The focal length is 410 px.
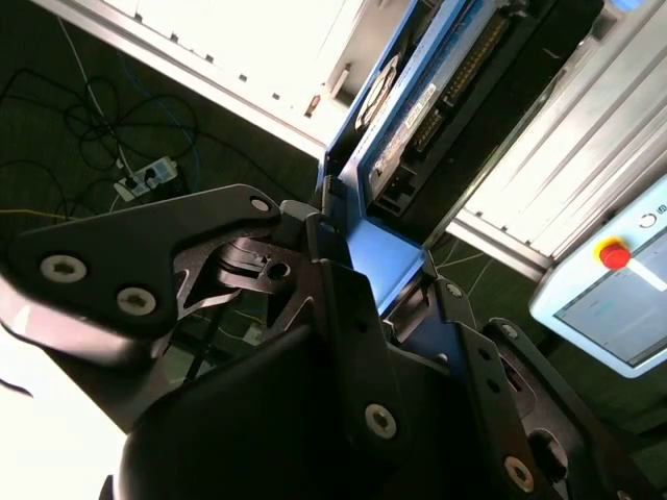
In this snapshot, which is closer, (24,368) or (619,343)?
(24,368)

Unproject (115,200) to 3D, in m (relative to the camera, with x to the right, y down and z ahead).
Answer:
(-0.773, -0.170, 1.458)

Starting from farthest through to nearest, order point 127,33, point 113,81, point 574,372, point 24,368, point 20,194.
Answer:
1. point 574,372
2. point 20,194
3. point 113,81
4. point 127,33
5. point 24,368

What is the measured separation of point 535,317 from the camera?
54.4 cm

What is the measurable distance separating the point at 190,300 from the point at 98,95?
1.46 m

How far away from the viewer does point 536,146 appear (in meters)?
0.46

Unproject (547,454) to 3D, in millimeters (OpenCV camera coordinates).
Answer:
(52, 50, 98)

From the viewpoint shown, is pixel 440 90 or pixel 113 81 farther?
pixel 113 81

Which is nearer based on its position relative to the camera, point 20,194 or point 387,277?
point 387,277

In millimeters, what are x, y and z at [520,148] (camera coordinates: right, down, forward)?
(214, -113, 466)

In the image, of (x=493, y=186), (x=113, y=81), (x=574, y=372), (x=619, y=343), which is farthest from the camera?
(x=574, y=372)

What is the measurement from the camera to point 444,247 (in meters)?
1.51

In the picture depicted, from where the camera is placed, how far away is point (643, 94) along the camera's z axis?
16.85 inches

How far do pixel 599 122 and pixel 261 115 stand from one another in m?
0.37

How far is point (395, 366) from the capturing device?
8.9 cm

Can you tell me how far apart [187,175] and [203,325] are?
2.094ft

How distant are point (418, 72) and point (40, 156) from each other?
1639 millimetres

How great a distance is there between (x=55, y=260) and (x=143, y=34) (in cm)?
45.4

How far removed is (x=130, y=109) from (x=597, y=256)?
4.389ft

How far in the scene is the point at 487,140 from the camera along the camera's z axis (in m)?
0.12

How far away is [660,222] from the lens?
18.04 inches

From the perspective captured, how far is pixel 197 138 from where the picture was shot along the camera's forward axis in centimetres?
133.9

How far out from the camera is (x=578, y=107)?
43.9 centimetres
